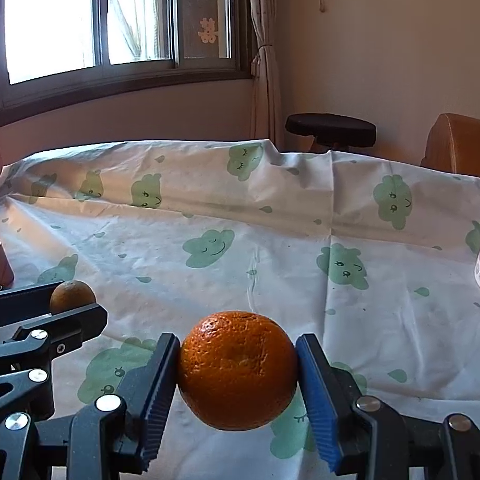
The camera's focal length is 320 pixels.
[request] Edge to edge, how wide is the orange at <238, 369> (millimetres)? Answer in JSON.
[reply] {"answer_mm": 41}
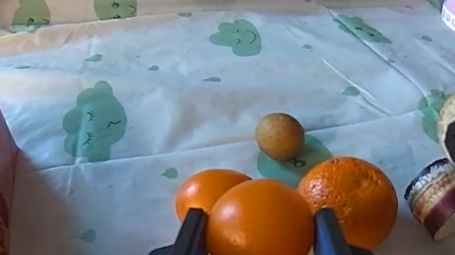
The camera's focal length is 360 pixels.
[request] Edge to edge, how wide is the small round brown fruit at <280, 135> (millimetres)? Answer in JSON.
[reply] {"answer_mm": 28}
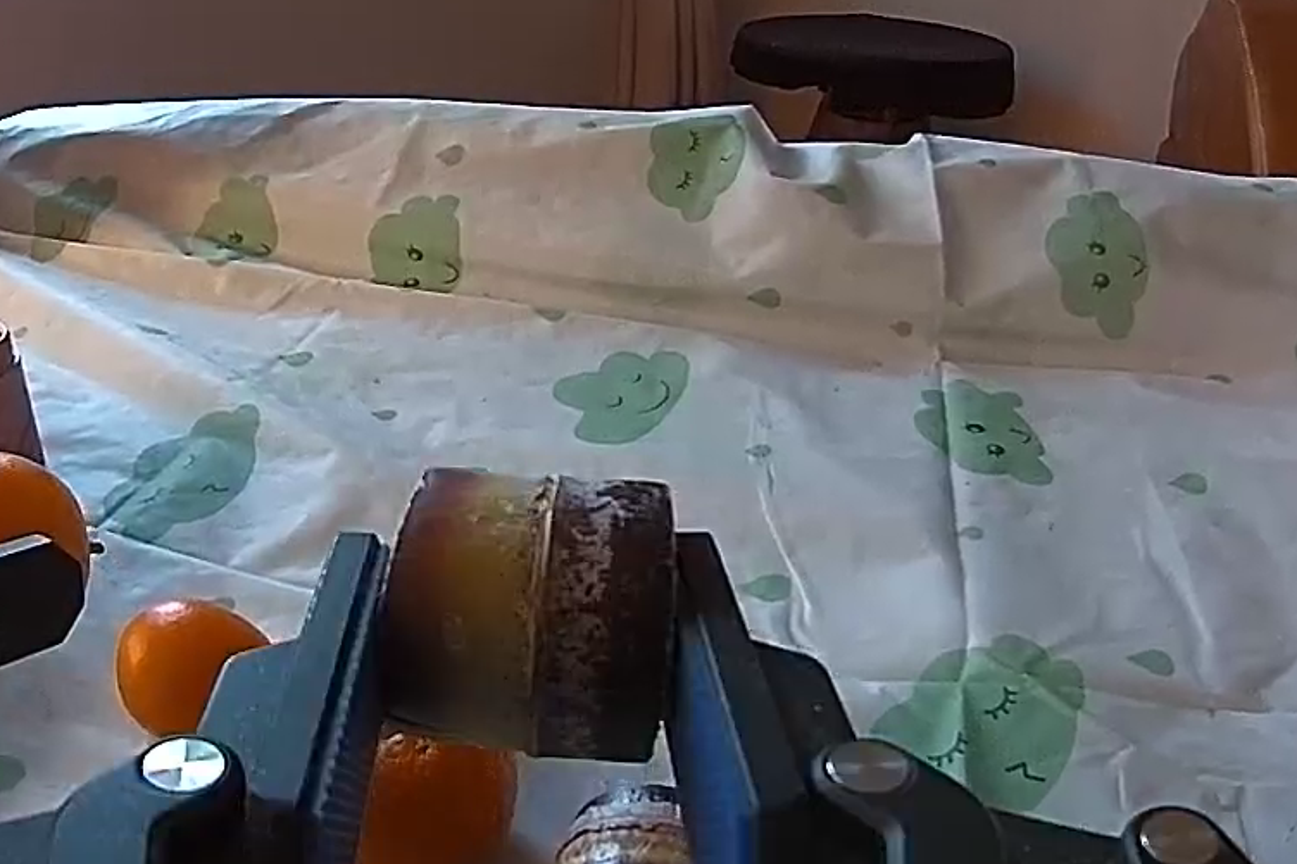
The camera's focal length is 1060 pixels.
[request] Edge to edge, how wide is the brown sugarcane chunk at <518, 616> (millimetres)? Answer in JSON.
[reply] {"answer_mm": 29}
